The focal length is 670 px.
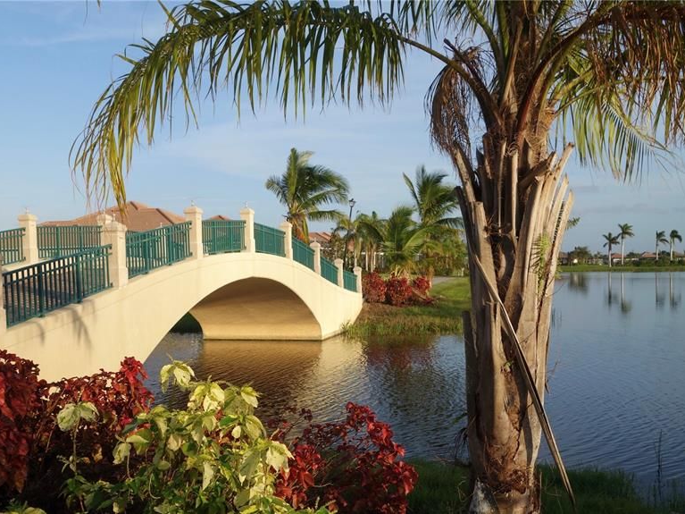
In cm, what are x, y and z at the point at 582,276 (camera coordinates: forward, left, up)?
(7303, -2579, -212)

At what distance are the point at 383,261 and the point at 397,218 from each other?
4769 millimetres

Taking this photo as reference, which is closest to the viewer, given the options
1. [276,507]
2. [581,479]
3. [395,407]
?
[276,507]

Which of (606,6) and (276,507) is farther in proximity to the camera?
(606,6)

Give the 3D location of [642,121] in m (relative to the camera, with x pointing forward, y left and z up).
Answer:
(4.37, -1.92, 0.87)

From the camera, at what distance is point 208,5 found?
4394mm

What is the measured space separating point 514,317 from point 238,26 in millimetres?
2688

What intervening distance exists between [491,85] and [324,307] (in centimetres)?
1743

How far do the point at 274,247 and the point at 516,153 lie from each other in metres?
14.9

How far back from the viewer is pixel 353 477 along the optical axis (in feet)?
17.3

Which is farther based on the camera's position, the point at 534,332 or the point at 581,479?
the point at 581,479

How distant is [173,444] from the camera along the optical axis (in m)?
3.70

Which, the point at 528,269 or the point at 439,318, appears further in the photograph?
the point at 439,318

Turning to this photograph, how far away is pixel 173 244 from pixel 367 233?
18161 millimetres

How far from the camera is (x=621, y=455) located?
950 cm

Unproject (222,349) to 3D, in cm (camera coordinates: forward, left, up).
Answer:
(2133, 381, -293)

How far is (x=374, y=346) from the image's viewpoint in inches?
811

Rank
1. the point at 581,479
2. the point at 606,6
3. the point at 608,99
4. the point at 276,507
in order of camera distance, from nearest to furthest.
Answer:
the point at 276,507
the point at 606,6
the point at 608,99
the point at 581,479

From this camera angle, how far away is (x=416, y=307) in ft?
89.1

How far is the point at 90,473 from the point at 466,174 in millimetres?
3631

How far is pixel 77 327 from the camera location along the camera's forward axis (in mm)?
9449

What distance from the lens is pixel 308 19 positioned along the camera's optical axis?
449cm

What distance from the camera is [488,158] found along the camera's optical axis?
484 cm
